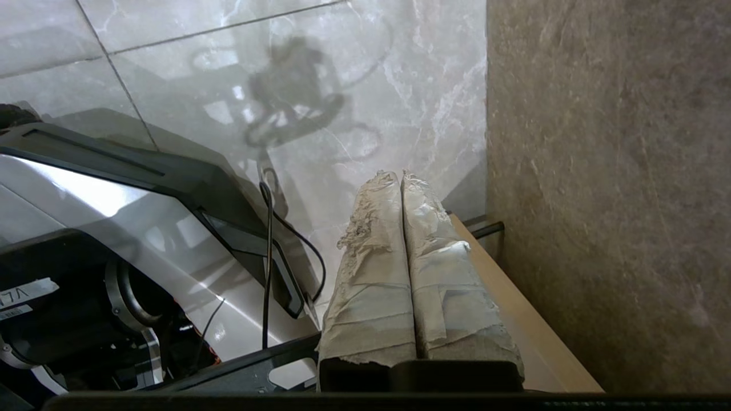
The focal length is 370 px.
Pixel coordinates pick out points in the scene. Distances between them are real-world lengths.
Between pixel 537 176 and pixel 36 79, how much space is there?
0.725m

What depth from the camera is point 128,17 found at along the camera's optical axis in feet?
1.530

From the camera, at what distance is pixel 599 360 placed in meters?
0.574

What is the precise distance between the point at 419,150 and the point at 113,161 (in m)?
0.486

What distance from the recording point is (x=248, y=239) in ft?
1.497

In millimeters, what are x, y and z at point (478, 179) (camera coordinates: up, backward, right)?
(57, -768, 233)

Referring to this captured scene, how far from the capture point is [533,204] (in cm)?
63.0

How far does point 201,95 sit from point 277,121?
116mm

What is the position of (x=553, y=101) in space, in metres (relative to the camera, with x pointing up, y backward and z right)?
(0.146, -0.509, 0.260)

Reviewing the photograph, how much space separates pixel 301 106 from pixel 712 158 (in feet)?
1.665

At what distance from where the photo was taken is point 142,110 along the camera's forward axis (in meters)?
0.529

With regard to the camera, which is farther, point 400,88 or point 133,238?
point 400,88

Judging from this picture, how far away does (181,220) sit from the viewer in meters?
0.400

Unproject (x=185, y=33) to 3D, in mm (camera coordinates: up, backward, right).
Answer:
(232, -492, -242)

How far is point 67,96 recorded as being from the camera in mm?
495

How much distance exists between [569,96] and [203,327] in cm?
55.6

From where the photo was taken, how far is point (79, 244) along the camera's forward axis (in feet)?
1.200

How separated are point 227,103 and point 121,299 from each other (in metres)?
0.306

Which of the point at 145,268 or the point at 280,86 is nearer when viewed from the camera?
the point at 145,268

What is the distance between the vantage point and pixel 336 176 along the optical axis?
0.679 meters
